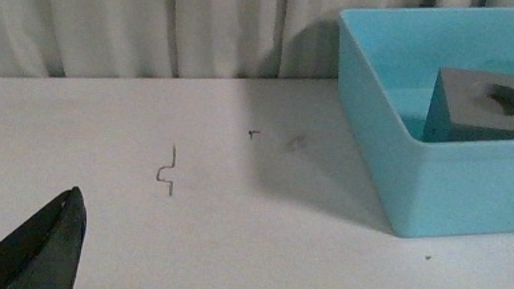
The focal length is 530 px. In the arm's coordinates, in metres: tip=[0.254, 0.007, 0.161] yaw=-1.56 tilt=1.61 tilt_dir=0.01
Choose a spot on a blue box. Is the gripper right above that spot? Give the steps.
Blue box: at (438, 188)
Where the gripper would land: below the picture
Gap right in the picture ≈ 0.146 m
Gap up in the picture ≈ 0.234 m
Picture right, in the arm's axes = (cos(yaw), sin(yaw)) = (cos(-1.56), sin(-1.56)) = (0.011, -1.000)
Picture up, in the arm's axes = (-sin(yaw), cos(yaw)) = (1.000, 0.011)
Move = gap right · picture right + gap up · picture up = 0.146 · (0.011, -1.000) + 0.234 · (1.000, 0.011) = (0.236, -0.143) m
Goal = tip + move = (0.254, 0.007) + (0.236, -0.143) = (0.490, -0.136) m
Length of the move = √(0.236² + (-0.143)²) = 0.276 m
Lined up (within 0.02 m)? 0.276 ≥ 0.02, so no
